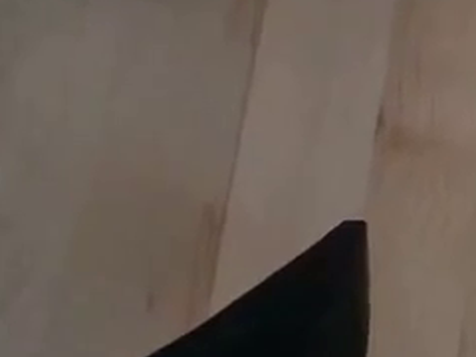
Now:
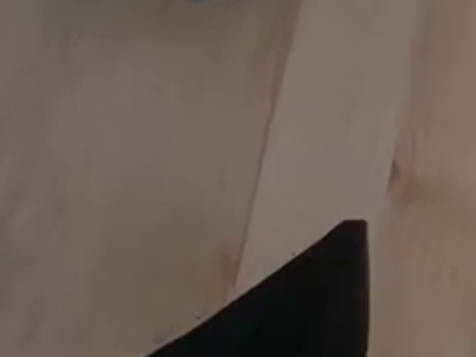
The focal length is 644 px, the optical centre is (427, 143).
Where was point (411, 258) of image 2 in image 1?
[401, 211]
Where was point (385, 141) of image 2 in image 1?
[371, 92]
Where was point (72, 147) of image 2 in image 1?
[44, 105]
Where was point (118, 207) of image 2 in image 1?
[95, 165]
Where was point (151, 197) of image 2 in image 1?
[130, 154]
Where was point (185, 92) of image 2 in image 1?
[160, 45]
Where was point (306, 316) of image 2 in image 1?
on the gripper
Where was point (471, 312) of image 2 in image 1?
[463, 263]
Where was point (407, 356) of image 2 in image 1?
[400, 309]
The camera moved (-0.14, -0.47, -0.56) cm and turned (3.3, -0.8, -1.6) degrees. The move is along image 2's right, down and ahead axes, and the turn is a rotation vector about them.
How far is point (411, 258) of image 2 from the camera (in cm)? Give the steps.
Match in image 1: (401, 211)
Lens distortion: small
Corrected for the turn = (401, 211) rotated by (-3.3, 0.8, 1.6) degrees = (407, 248)
Parallax in y = 248 − 258 = -10 px
Pixels from centre = 248 − 143 = 105 px
Depth = (focal length × move down − pixels from centre × move ahead) / parallax = (644 × (-0.47) − 105 × (-0.56)) / (-10) = (-302.68 − (-58.8)) / (-10) = -243.88 / (-10) = 24.4 cm
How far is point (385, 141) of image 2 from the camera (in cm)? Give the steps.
Match in image 1: (371, 92)
Lens distortion: small
Corrected for the turn = (371, 92) rotated by (-3.3, 0.8, 1.6) degrees = (381, 128)
Parallax in y = 128 − 141 = -13 px
Pixels from centre = 128 − 143 = -15 px
Depth = (focal length × move down − pixels from centre × move ahead) / parallax = (644 × (-0.47) − (-15) × (-0.56)) / (-13) = (-302.68 − 8.4) / (-13) = -311.08 / (-13) = 23.9 cm
